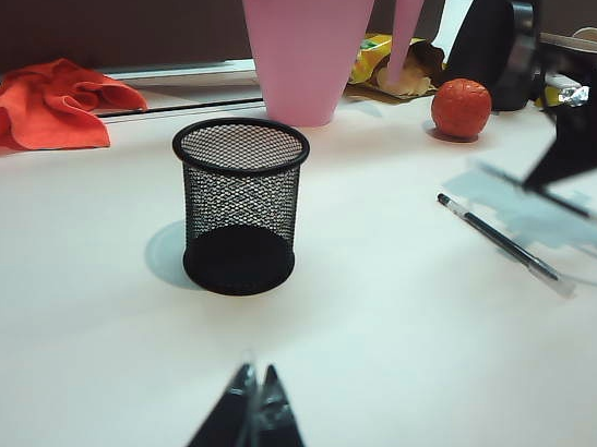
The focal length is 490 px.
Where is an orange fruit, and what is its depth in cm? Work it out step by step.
Pixel: (461, 108)
Edge pixels: (451, 136), (470, 80)
Apparent size = sqrt((470 - 451)^2 + (136 - 80)^2) = 59 px
Actual size: about 7.0 cm
Distance = focal length * actual size / apparent size = 490 * 7.0 / 59 = 58.1 cm
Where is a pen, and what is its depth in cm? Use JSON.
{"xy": [540, 269], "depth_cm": 39.5}
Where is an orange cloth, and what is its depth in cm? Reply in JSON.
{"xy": [38, 108], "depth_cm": 56.4}
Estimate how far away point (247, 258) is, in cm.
34.2
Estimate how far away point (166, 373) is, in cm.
28.1
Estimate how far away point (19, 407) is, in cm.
25.5
